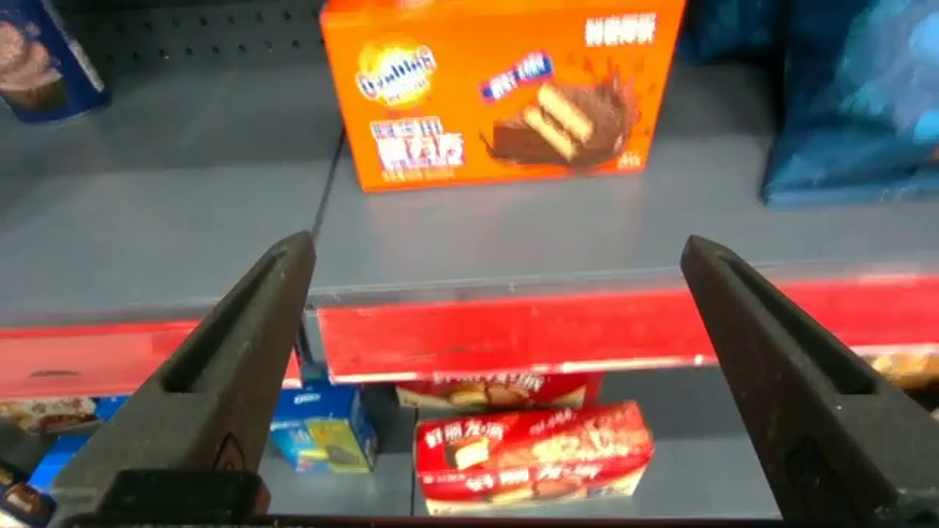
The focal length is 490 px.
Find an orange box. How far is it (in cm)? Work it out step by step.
Pixel: (503, 90)
Edge pixels: (339, 96), (662, 96)
Span in pixels = 662 - 339 = 323 px
Real span ≈ 18.6 cm
Depth = focal length · real span / span in pixels = 490 · 18.6 / 323 = 28.2 cm
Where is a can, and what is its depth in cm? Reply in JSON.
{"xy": [50, 79], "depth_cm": 36.5}
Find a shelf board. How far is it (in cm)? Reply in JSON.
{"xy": [154, 189], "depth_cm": 32.4}
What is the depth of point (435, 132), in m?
0.295
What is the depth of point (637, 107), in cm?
29.0
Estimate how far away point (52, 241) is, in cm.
29.2
